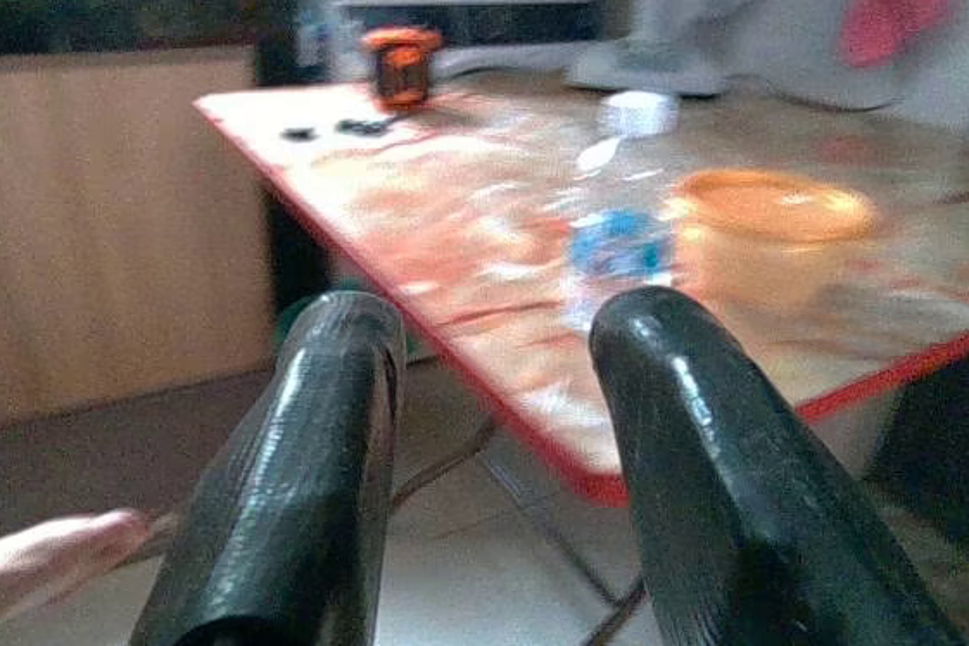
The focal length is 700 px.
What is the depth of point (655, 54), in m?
1.021
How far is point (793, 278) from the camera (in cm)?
42.0
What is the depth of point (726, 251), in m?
0.424
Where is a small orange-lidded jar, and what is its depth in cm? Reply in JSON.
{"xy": [403, 63], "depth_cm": 86.4}
